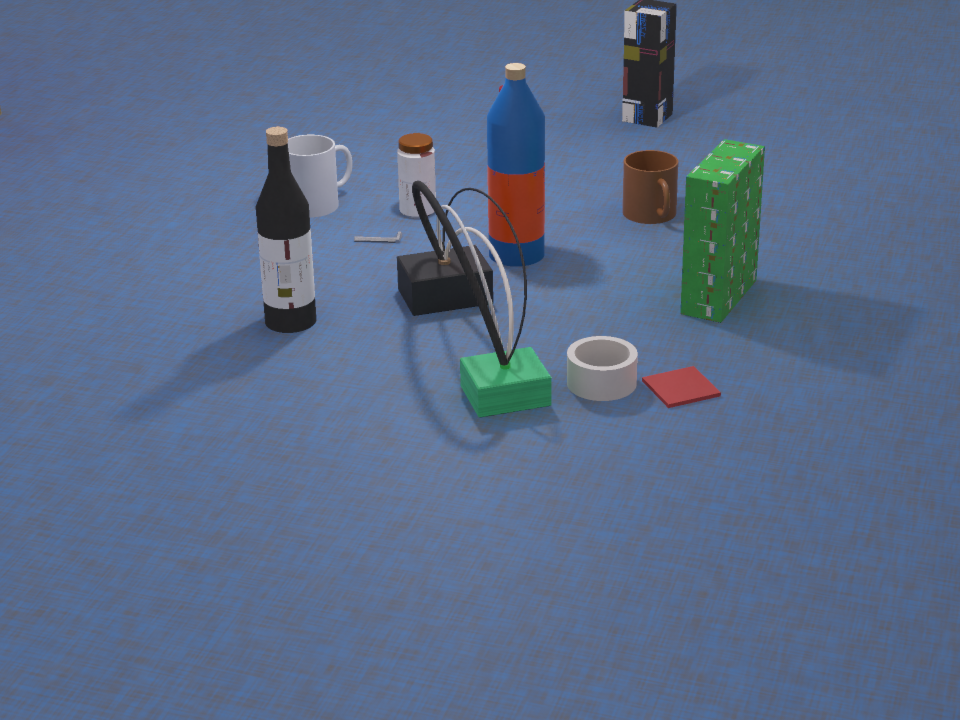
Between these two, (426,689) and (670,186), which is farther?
(670,186)

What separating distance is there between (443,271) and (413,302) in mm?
64

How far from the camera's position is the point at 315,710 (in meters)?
1.98

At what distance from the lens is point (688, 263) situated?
270.0 cm

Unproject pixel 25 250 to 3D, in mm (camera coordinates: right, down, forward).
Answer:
(-725, -175, 2970)

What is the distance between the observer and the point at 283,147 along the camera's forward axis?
2601mm

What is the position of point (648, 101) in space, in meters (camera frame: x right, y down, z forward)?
(0.304, -0.466, 3.356)

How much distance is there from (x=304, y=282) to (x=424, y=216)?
0.697 ft

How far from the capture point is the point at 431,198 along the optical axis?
2564mm

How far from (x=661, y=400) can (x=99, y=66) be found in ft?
5.46

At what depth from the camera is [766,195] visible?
3108 millimetres

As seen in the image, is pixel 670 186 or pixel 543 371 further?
pixel 670 186

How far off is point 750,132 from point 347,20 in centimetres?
99.9

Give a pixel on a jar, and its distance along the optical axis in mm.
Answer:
[415,169], 3002 mm

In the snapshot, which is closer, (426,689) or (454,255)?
(426,689)

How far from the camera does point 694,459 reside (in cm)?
239.9

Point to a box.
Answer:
(649, 62)

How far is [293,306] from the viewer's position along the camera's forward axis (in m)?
2.69

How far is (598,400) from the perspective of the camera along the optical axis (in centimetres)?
253.2
